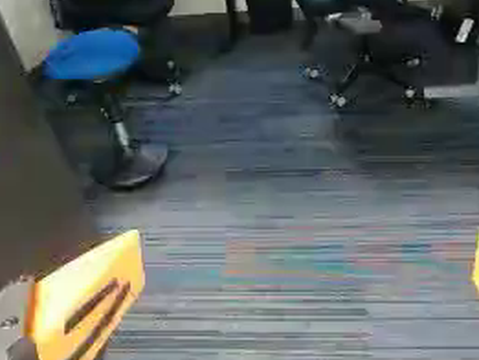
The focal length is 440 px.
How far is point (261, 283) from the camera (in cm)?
133.8
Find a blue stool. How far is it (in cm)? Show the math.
Pixel: (90, 63)
Endpoints: (80, 34), (149, 180)
Size in the image = √((149 − 80)² + (180 − 34)²) = 161 px
Real size ≈ 59.8 cm
Distance from the camera = focal length × real size / size in the image = 440 × 59.8 / 161 = 163.4 cm
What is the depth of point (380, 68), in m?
2.32
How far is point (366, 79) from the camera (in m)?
2.39
